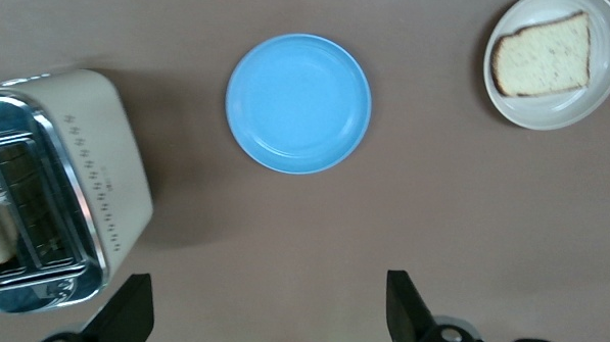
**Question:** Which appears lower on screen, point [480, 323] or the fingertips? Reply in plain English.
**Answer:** Point [480, 323] is lower in the photo.

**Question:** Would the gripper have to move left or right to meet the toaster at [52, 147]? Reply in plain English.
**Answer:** For alignment with the toaster at [52, 147], the direction of travel is left.

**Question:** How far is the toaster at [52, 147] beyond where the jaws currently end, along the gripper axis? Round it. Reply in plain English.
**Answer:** For the fingertips to be even with the toaster at [52, 147], the arm must advance 23 cm.

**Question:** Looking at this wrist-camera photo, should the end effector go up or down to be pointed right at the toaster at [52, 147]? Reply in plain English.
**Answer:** In the camera picture, the vertical way to aim at the toaster at [52, 147] is up.

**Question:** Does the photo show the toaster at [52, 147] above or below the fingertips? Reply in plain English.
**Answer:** The toaster at [52, 147] appears above the fingertips in the photo.

